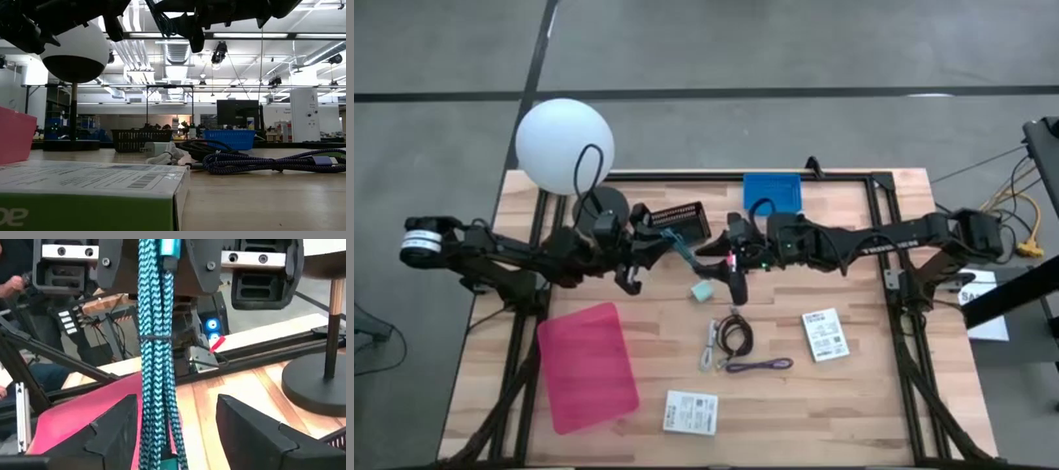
In the end effector's frame, what displacement reaches the teal connector at (169,246)? Round it. -> Left 1 centimetre; up 7 centimetres; forward 2 centimetres.
